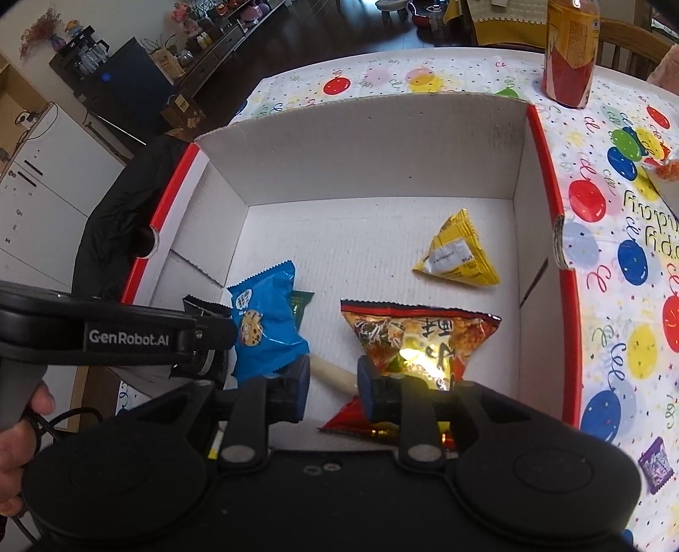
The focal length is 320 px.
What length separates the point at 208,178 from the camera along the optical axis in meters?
0.27

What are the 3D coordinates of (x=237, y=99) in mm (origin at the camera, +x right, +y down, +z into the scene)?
(-698, -1373, 1927)

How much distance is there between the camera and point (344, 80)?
0.39 metres

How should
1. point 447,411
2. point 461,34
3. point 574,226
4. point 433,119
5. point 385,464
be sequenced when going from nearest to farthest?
point 385,464, point 447,411, point 433,119, point 574,226, point 461,34

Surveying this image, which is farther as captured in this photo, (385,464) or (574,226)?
(574,226)

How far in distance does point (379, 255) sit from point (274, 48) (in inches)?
116.29

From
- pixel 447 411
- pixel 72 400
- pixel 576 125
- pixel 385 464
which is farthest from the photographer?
pixel 72 400

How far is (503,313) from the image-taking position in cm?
21.3

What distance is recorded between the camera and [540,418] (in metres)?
0.06

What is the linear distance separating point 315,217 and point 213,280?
0.12 meters

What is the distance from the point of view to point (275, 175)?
0.926 feet

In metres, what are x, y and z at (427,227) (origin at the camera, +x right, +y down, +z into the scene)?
(0.081, -0.053, 0.259)

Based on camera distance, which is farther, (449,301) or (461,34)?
(461,34)

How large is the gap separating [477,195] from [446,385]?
7.01 inches

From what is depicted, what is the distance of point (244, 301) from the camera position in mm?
232

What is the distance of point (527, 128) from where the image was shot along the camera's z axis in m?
0.16

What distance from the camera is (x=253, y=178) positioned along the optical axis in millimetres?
291

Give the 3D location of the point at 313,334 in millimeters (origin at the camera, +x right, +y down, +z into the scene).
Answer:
(-16, 37, 256)

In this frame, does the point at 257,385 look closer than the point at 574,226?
Yes

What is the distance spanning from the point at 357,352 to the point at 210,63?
2822mm

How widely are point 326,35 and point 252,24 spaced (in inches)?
40.54

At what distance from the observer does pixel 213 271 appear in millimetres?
290

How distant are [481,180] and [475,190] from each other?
0.01 metres
